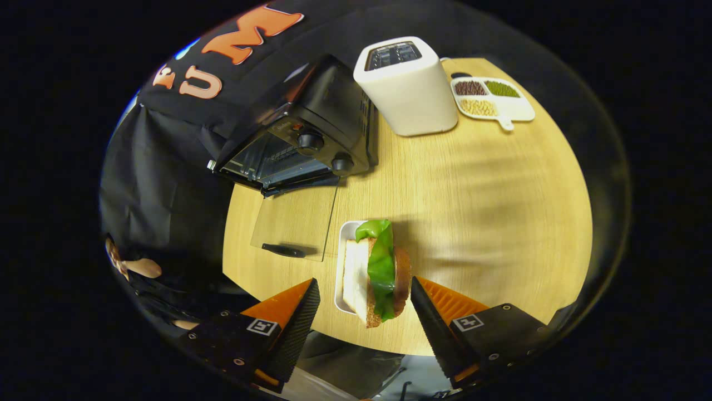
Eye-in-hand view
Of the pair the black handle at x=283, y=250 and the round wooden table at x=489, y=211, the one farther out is the black handle.
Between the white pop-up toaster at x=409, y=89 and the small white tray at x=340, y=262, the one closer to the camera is the white pop-up toaster.
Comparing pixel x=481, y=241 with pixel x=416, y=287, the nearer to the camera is pixel x=416, y=287.
